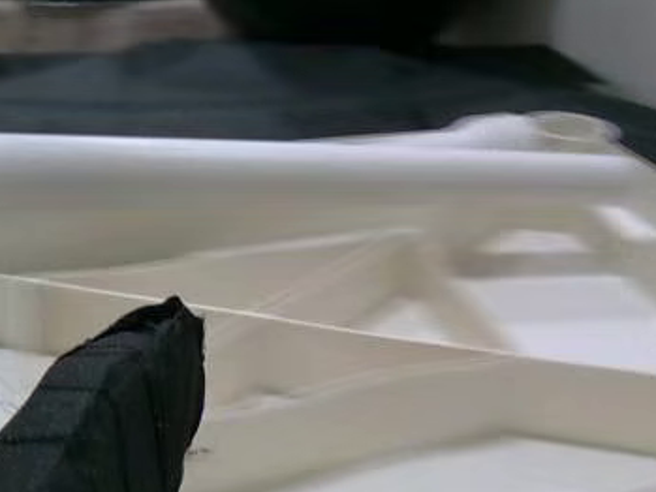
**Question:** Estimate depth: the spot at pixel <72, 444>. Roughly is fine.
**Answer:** Estimated at 70 millimetres.

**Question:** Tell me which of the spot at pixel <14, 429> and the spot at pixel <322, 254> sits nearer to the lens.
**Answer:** The spot at pixel <14, 429>, it seems.

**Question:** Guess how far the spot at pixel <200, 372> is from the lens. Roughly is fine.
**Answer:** Approximately 108 millimetres.

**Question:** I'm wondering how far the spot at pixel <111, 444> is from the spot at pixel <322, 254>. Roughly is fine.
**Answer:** It comes to 243 millimetres.

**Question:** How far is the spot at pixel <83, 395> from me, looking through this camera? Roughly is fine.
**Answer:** Approximately 76 millimetres.

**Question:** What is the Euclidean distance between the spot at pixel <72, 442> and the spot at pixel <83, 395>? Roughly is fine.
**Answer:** Around 7 millimetres.

